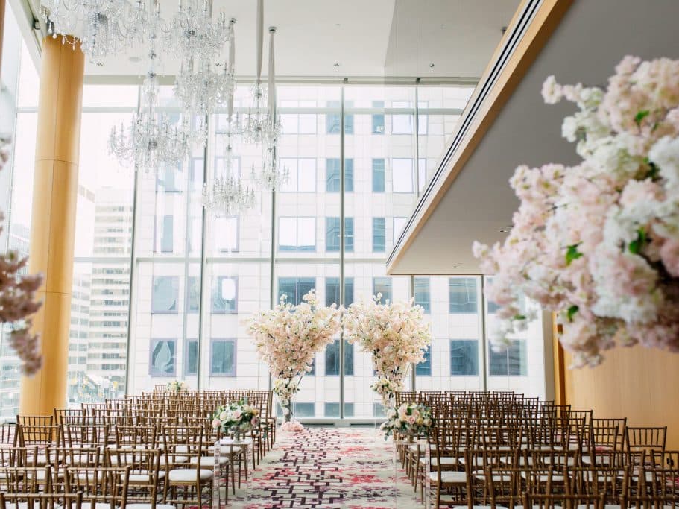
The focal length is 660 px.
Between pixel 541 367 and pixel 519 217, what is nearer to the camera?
pixel 519 217

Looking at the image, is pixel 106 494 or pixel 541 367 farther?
pixel 541 367

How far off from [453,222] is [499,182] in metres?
1.91

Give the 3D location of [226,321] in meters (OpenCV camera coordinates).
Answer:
(-2.42, 1.44, 14.32)

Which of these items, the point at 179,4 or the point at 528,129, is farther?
the point at 179,4

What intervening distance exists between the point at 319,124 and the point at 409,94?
5546 mm

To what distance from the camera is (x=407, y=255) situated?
35.6ft

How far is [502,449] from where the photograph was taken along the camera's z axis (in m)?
6.89

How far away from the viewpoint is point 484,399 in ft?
36.9

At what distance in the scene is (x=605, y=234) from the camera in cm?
142

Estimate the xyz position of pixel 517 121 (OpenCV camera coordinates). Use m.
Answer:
(1.18, -0.89, 4.40)

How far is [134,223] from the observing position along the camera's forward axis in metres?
14.4

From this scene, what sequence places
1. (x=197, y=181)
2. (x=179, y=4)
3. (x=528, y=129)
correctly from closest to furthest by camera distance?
(x=528, y=129) → (x=179, y=4) → (x=197, y=181)

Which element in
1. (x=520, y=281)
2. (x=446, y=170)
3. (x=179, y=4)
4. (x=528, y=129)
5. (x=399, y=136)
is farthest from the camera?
(x=399, y=136)

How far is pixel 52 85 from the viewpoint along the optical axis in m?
11.3

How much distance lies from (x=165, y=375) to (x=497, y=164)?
10601mm

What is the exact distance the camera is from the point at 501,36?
13.2 ft

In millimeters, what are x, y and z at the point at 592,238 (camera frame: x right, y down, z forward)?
(562, -35, 1468)

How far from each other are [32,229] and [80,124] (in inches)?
77.0

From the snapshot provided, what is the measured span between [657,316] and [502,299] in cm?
36

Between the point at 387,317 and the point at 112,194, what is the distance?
676 cm

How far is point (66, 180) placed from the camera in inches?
440

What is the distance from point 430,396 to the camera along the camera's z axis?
10.7 metres
